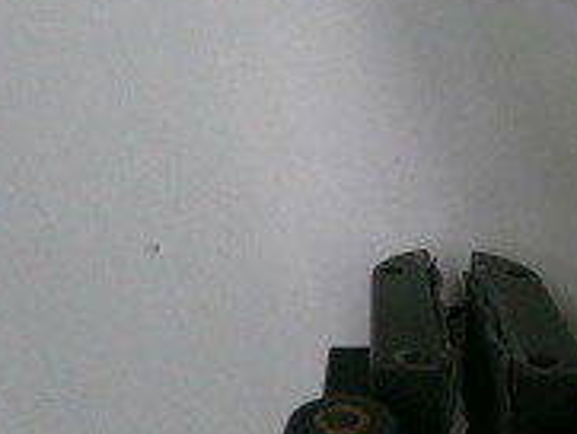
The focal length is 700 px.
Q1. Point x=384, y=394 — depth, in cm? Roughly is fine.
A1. Approximately 7 cm

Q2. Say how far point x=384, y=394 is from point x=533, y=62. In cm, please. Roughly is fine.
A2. Approximately 7 cm

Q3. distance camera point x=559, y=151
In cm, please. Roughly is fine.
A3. Approximately 11 cm

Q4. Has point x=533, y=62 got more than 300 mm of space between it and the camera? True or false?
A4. False

